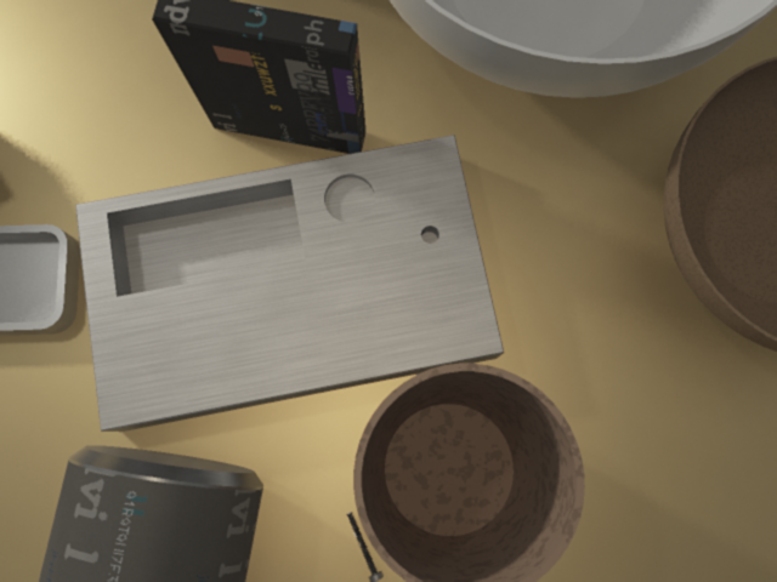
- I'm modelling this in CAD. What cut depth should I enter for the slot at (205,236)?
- around 1.8 centimeters
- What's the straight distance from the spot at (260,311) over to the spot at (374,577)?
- around 10.9 centimeters
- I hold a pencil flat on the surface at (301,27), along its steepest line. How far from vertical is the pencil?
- around 90°
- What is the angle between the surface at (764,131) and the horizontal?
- around 40°
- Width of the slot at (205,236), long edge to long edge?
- around 3.4 centimeters
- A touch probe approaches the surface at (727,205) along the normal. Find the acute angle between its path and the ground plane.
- around 90°
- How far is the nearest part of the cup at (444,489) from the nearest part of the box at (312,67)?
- around 10.2 centimeters
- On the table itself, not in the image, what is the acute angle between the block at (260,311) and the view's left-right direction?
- around 11°
